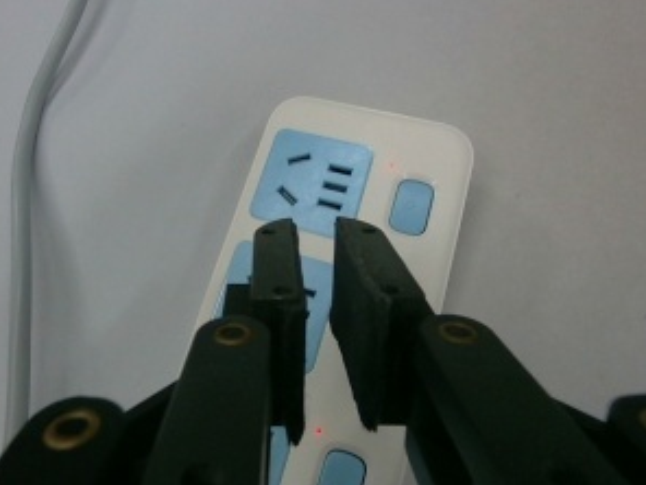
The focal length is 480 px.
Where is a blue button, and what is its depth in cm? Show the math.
Position in the image: (413, 199)
Opposite edges: (405, 233), (418, 182)
Apparent size = sqrt((418 - 405)^2 + (233 - 182)^2) = 53 px
Physical size ≈ 1.8 cm
Depth = focal length * physical size / apparent size = 480 * 1.8 / 53 = 16.3 cm
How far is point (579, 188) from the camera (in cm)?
17.7
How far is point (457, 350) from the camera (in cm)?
6.7
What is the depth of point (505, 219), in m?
0.18
